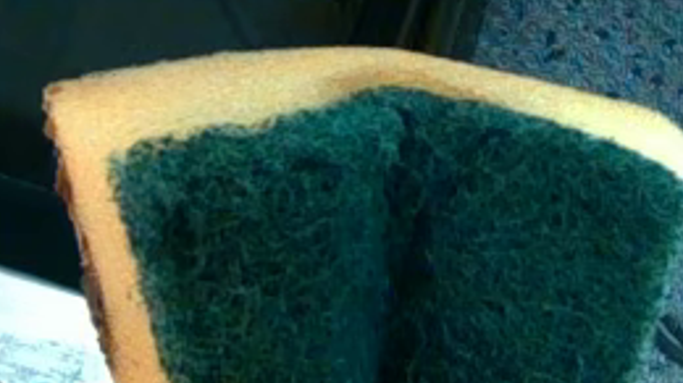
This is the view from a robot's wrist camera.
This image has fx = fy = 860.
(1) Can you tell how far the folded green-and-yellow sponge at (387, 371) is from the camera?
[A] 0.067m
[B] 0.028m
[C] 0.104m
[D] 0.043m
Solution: [A] 0.067m
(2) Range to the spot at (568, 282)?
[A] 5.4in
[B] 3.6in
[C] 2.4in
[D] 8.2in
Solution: [C] 2.4in
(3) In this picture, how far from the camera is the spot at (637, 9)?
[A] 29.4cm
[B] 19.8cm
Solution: [B] 19.8cm
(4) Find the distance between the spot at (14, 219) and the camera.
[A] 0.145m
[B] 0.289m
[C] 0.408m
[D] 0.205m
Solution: [D] 0.205m
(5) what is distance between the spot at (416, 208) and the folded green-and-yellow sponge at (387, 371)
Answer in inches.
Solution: 0.5in
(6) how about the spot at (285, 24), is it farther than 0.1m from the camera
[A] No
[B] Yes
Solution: [B] Yes
